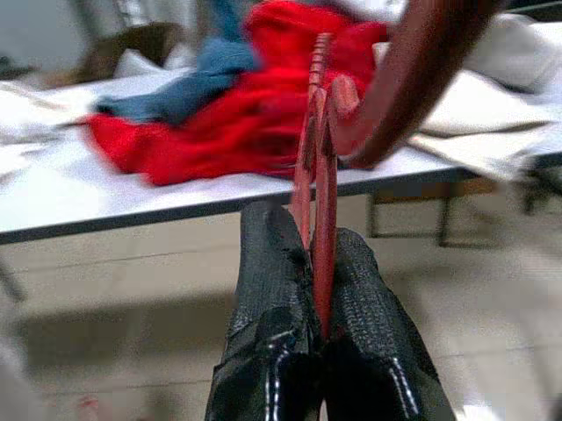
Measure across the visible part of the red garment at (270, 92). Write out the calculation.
Real span ~ 33.5 cm
Endpoints: (147, 176), (375, 23)
Apparent span = sqrt((375 - 147)**2 + (176 - 23)**2) = 275 px
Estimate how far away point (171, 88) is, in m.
0.365
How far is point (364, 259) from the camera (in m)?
0.072
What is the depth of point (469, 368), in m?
0.877
